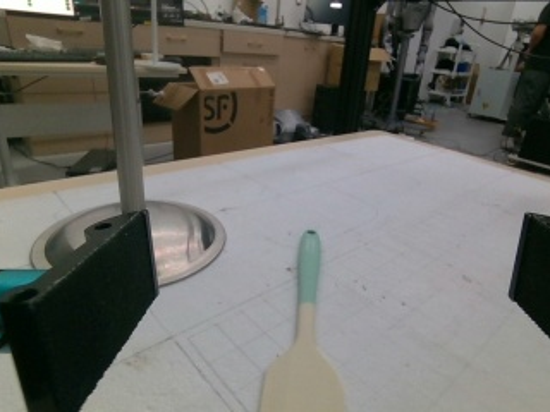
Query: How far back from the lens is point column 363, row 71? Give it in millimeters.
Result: 1492 millimetres
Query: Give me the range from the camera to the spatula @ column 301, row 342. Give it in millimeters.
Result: 227 millimetres
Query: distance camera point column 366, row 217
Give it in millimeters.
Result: 394 millimetres
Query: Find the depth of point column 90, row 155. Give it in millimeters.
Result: 2351 millimetres
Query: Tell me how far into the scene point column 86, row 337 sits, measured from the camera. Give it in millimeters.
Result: 65 millimetres
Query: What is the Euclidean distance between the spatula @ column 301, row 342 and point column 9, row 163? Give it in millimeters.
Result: 1942 millimetres
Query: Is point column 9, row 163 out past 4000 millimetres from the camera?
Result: No
